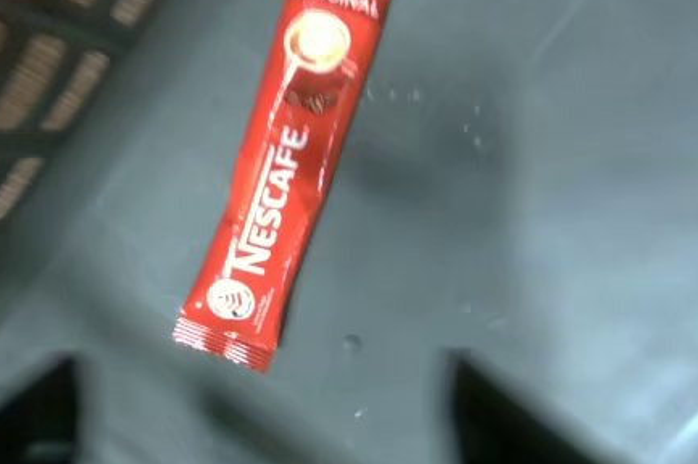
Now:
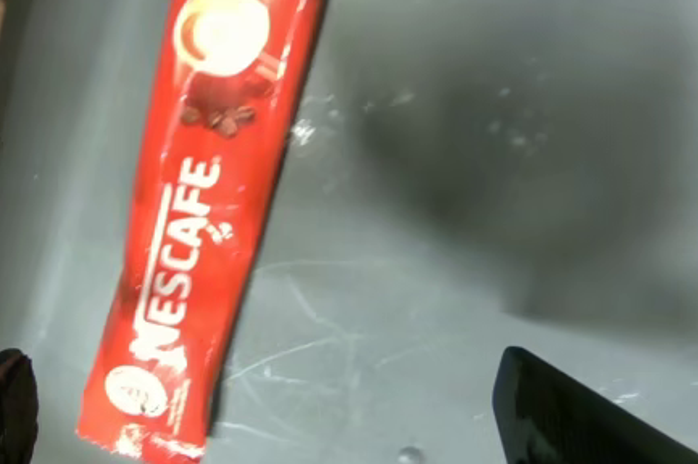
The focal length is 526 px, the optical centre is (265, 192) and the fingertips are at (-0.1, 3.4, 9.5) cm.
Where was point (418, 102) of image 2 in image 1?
[424, 101]
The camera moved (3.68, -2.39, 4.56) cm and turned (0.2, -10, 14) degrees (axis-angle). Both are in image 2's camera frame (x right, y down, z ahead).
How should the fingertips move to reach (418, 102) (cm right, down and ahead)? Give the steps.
Same point in image 1: (424, 101)
Lens distortion: small
Without the rotation = (424, 101) rotated by (-0.2, 10, -14) degrees = (500, 47)
Parallax in x = 500 - 418 = 82 px
Pixels from centre = 500 - 265 = 235 px
Depth = (focal length * move right - pixels from centre * move ahead) / parallax = (526 * 3.68 - 235 * 4.56) / 82 = (1935.68 - 1071.6) / 82 = 864.08 / 82 = 10.5 cm
Right of the camera = (x - centre x) * depth / focal length = (418 - 265) * 10.5 / 526 = 3.1 cm
Down from the camera = (y - centre y) * depth / focal length = (102 - 192) * 10.5 / 526 = -1.8 cm
Offset = (right, down, depth) - fingertips = (3.1, -1.8, 10.5) - (-0.1, 3.4, 9.5) = (3.2, -5.2, 1.0) cm
Between the fingers? no
